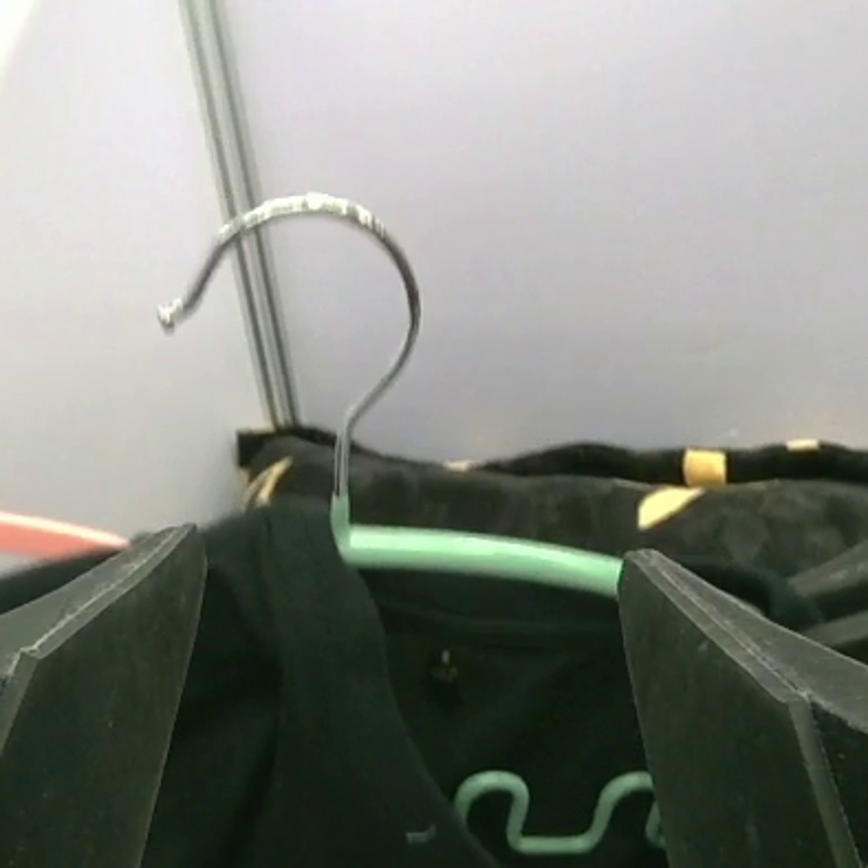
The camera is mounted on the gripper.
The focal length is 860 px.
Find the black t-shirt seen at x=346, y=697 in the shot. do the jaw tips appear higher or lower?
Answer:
Higher.
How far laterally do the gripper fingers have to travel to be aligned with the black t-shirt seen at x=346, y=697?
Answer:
Left: 14 mm.
